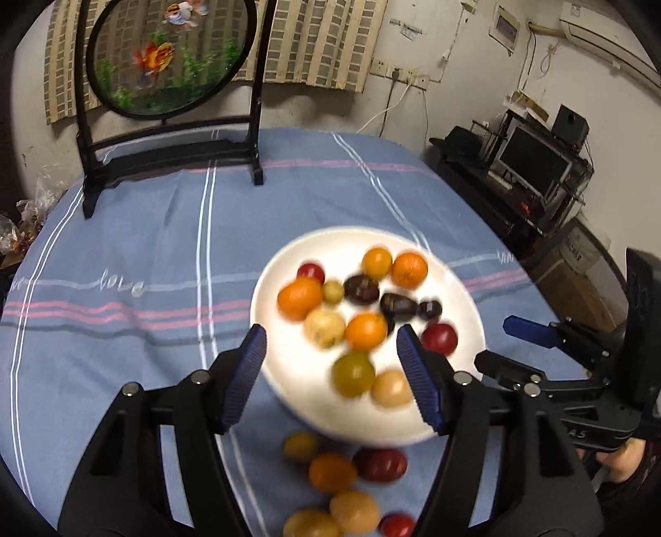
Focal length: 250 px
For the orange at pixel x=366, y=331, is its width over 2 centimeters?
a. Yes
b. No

a.

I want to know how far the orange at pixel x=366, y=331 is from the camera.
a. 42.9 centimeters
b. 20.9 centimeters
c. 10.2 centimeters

b.

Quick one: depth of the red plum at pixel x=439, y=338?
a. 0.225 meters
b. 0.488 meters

a.

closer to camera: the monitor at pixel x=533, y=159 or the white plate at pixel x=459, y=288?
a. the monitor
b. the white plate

b.

